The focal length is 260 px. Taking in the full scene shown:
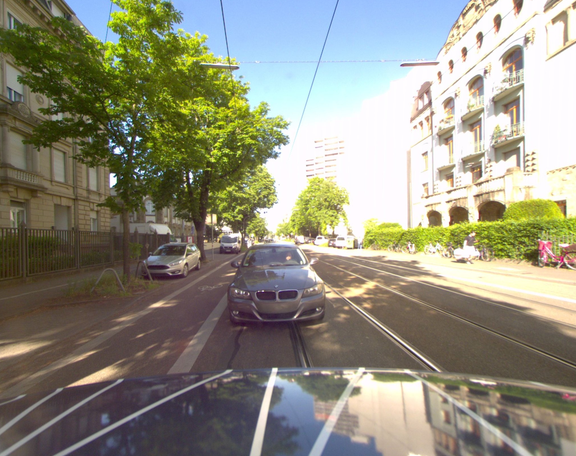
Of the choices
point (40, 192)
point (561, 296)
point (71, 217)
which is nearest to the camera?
point (561, 296)

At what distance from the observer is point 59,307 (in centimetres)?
613

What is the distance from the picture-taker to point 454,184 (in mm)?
25137

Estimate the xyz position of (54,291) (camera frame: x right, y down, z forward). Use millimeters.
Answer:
(-7630, 2075, 7928)

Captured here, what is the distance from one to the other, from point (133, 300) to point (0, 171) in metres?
13.8

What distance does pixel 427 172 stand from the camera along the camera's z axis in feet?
96.0

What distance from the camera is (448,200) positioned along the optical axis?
2304 cm

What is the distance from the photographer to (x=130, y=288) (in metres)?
8.02

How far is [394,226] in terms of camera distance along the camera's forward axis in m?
28.3

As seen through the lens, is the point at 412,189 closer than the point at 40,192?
No

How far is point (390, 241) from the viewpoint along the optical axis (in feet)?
81.2

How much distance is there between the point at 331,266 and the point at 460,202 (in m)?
13.9

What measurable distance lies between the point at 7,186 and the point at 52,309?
12719 millimetres

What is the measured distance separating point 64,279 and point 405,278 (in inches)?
541

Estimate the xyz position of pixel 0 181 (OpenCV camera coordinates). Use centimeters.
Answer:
(-1539, -246, 1310)

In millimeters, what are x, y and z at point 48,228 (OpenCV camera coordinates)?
(-15788, 42, 16134)

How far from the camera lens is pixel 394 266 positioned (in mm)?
14382

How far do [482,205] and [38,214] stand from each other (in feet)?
98.8

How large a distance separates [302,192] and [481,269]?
48476mm

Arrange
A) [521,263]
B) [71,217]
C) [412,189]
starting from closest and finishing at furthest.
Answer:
[521,263] < [71,217] < [412,189]

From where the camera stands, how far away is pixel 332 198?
44.1m

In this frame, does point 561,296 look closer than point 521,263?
Yes

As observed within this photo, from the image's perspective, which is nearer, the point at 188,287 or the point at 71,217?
the point at 188,287
